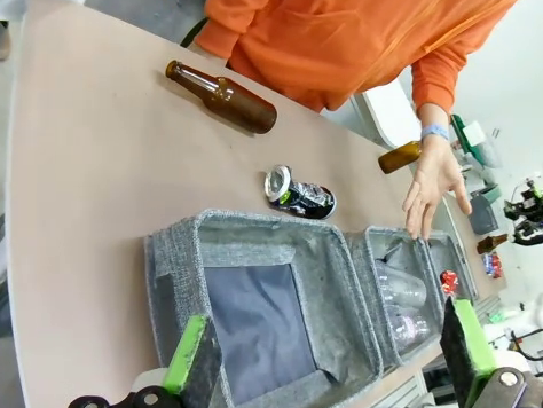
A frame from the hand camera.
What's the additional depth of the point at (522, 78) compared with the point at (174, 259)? About 105.7 inches.
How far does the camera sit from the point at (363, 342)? It's roughly 21.2 inches from the lens.
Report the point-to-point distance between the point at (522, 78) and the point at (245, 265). Best guess: 140.8 inches.
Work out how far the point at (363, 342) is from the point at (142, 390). Around 19.2 inches, point to point.
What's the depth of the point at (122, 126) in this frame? 18.2 inches from the camera.
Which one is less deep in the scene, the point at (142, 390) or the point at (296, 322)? I'd say the point at (142, 390).
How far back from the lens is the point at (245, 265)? The depth is 20.0 inches.
